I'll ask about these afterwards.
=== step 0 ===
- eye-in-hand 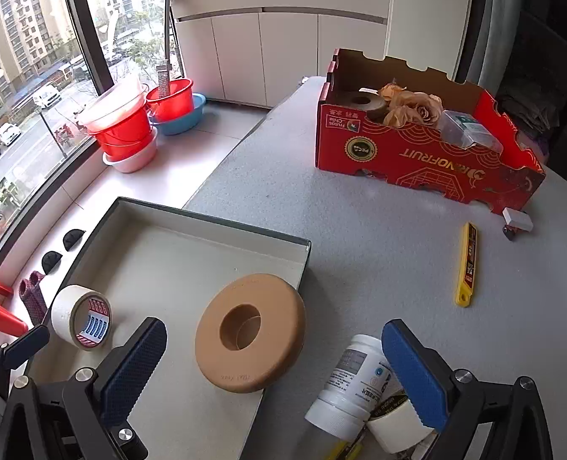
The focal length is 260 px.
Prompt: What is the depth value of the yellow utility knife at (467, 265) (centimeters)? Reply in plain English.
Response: That's 20.9 cm.

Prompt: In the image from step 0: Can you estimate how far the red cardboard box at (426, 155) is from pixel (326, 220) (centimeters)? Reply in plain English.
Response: Straight line: 13.0 cm.

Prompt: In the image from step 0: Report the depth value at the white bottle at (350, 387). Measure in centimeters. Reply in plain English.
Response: Roughly 13.3 cm from the viewpoint.

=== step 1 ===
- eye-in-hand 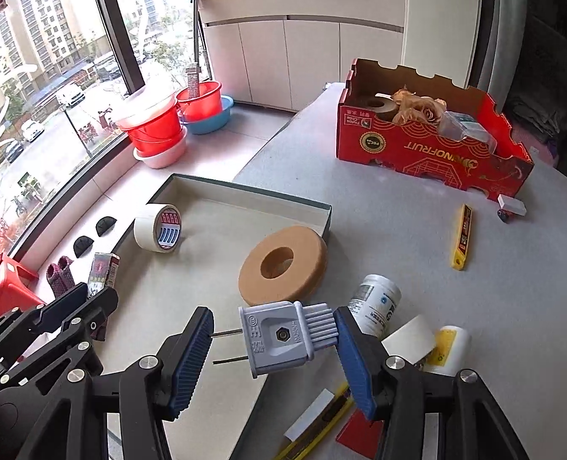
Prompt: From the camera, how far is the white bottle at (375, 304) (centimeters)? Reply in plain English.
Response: About 18.9 cm.

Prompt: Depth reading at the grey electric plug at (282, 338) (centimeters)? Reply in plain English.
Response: It's about 10.1 cm away.

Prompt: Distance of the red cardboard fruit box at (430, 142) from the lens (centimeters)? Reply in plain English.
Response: Roughly 27.7 cm from the viewpoint.

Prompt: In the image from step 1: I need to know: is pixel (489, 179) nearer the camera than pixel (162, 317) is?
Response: No.

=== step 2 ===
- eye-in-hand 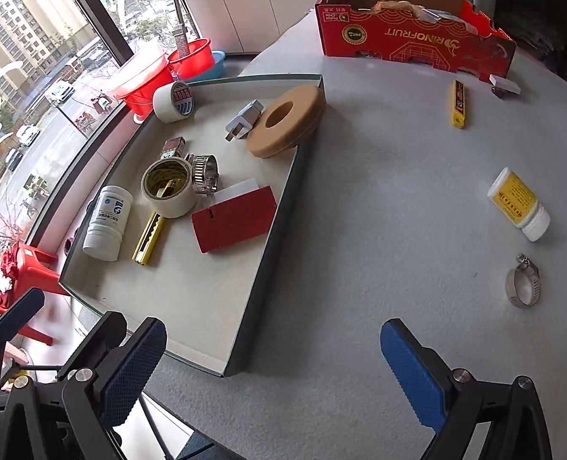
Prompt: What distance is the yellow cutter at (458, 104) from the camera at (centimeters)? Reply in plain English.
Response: It's about 22.5 cm away.

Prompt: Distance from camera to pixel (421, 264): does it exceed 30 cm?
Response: No.

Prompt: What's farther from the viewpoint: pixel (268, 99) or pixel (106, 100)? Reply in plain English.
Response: Pixel (106, 100) is the farther one.

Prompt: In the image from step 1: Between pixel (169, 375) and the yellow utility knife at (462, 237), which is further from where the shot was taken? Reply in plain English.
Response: the yellow utility knife at (462, 237)

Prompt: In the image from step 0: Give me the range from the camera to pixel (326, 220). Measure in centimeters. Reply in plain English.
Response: I'd estimate 25.5 cm.

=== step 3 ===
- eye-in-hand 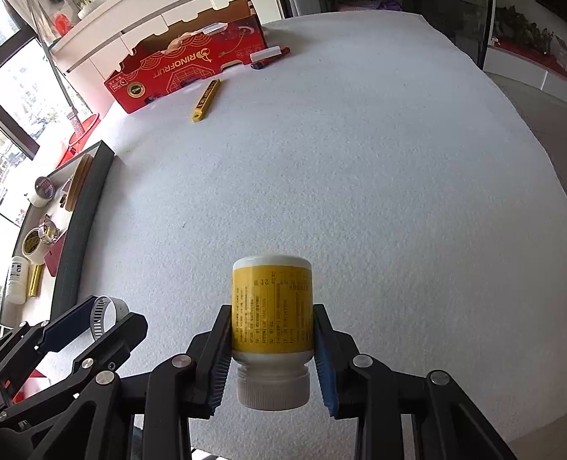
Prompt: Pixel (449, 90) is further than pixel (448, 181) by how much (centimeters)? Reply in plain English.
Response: About 5.9 cm.

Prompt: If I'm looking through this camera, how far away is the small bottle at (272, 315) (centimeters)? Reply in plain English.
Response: About 9.1 cm from the camera.

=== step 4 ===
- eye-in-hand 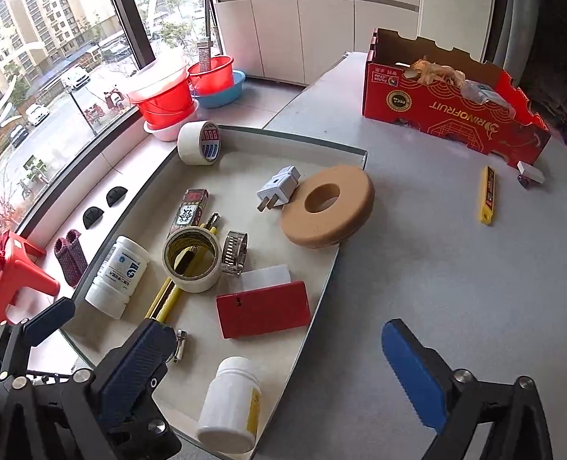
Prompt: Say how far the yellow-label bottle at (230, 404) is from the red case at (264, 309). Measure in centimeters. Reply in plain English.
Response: Roughly 7.6 cm in a straight line.

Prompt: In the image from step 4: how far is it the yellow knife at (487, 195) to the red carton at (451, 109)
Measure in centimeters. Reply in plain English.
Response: Around 12.1 cm.

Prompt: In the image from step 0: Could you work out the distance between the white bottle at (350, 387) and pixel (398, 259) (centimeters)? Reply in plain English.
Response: Looks like 13.3 cm.

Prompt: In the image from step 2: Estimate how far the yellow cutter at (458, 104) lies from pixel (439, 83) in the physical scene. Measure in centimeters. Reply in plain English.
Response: They're about 6.1 cm apart.

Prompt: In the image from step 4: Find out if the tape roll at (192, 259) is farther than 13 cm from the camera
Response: Yes.

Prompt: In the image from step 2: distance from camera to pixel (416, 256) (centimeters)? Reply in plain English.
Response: About 17.5 cm from the camera.

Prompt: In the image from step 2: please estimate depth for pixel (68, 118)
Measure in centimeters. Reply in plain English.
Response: 98.5 cm, roughly.

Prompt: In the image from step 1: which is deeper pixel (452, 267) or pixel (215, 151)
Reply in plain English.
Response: I'd go with pixel (215, 151).

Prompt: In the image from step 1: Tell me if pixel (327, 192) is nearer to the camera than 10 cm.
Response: No.

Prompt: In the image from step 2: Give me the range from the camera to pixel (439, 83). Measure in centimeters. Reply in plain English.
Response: I'd say 25.9 cm.

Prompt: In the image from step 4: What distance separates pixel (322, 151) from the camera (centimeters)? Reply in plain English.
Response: Maybe 26.0 cm.

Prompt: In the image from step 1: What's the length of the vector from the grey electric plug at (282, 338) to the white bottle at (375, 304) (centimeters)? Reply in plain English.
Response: They're about 11.5 cm apart.

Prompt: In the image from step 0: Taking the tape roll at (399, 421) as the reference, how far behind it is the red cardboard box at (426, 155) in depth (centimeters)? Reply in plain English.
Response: 12.5 cm.

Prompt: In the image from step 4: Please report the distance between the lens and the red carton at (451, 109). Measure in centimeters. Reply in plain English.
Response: About 26.1 cm.

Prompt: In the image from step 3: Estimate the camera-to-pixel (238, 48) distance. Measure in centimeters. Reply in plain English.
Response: I'd say 34.4 cm.

